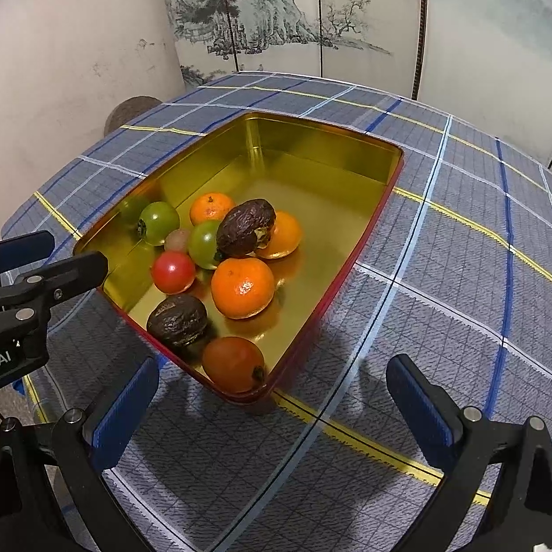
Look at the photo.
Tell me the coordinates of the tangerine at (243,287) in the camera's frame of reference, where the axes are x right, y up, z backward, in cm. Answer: (-1.6, -0.6, -15.5)
